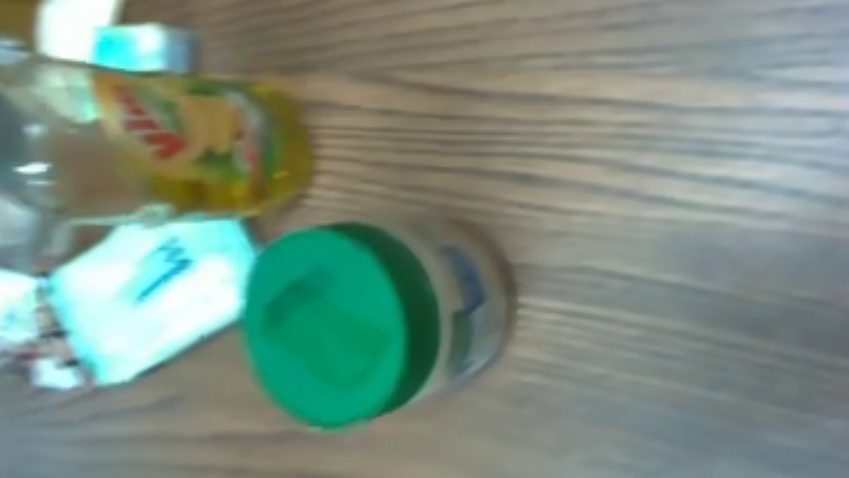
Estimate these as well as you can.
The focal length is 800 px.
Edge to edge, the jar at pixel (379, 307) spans 59 millimetres.
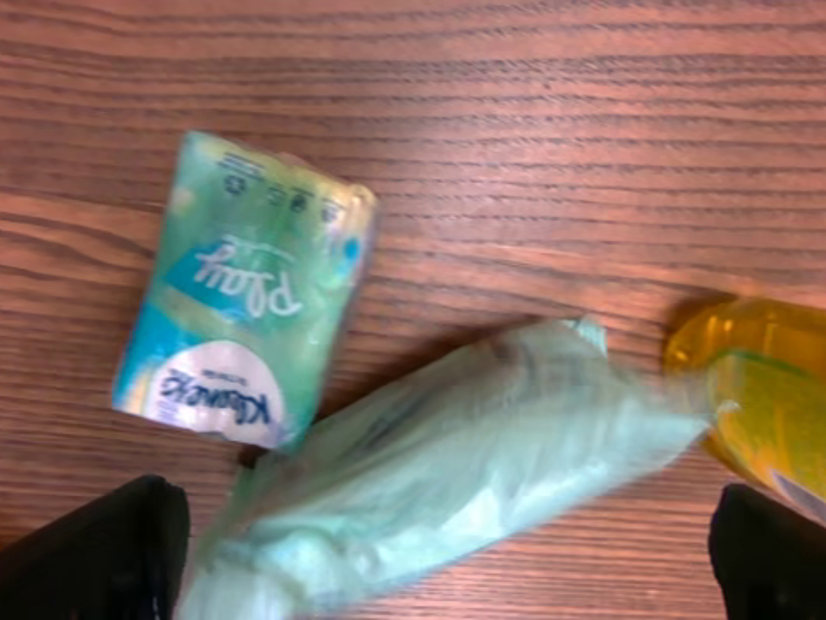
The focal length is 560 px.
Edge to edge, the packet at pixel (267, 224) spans 48 millimetres.
